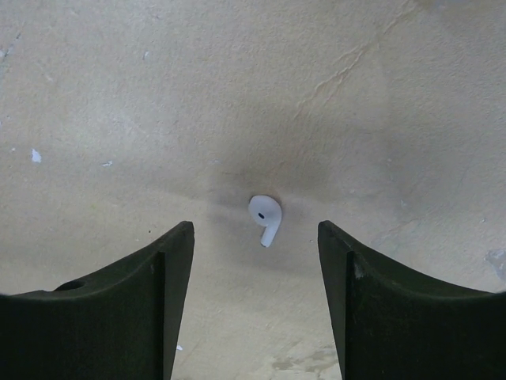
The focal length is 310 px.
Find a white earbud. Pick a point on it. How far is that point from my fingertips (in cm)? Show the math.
Where the fingertips would meet: pixel (255, 227), depth ≈ 15.0 cm
White earbud: pixel (264, 209), depth ≈ 16.4 cm
Ahead = object depth - fingertip depth = 16.4 - 15.0 = 1.4 cm
Right of the fingertips ≈ 0.4 cm
Down from the fingertips ≈ -0.8 cm
Distance = √(ahead² + right² + down²) = √(1.4² + 0.4² + (-0.8)²) = 1.7 cm
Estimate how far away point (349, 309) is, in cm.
9.9
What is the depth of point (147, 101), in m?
0.14
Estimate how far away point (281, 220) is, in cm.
17.3
